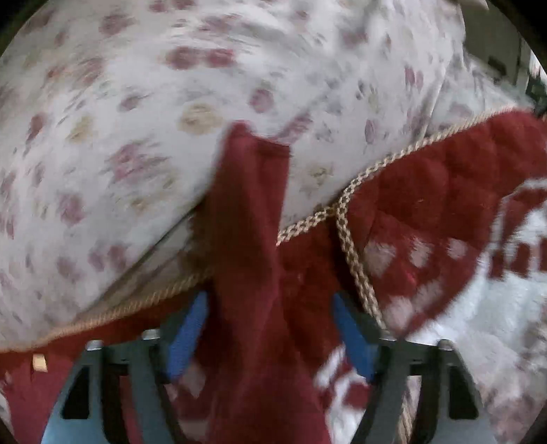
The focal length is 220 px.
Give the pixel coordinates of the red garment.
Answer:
[251, 210]

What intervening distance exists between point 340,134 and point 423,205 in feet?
0.251

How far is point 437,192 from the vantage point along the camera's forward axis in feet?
0.383

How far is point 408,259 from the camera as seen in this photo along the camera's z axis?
11.7 centimetres

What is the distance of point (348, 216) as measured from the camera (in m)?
0.145

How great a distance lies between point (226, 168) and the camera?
122mm

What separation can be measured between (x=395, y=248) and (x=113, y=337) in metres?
0.251

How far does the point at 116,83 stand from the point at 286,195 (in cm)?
15.6

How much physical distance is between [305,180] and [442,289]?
121 millimetres

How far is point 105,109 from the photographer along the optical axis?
0.101 metres

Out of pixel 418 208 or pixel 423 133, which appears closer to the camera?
pixel 418 208

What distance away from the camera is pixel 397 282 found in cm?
11.6

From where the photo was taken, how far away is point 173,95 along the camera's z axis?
110mm

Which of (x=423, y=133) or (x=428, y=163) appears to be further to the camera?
(x=423, y=133)

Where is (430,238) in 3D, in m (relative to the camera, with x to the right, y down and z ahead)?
(0.103, 0.009, 0.113)

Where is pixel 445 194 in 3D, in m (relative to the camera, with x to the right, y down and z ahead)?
(0.120, -0.021, 0.113)

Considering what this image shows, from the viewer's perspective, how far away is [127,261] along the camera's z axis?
13.2cm

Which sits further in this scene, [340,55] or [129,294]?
[129,294]
